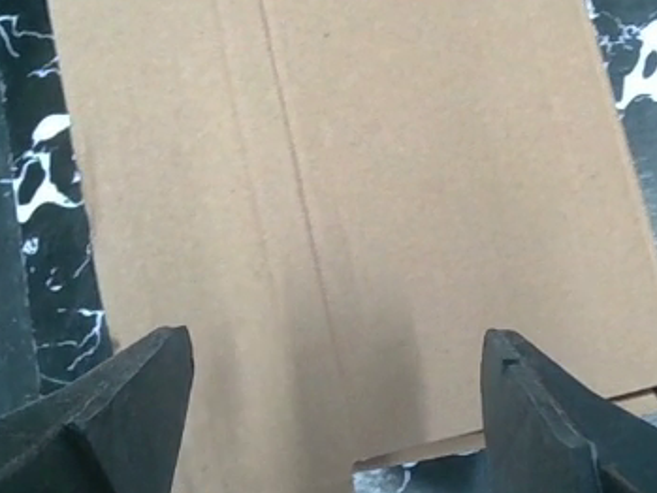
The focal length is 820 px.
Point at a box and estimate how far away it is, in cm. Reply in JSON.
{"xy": [362, 194], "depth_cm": 20.3}
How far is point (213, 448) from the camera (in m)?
0.19
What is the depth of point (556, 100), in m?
0.22
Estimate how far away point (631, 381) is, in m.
0.21
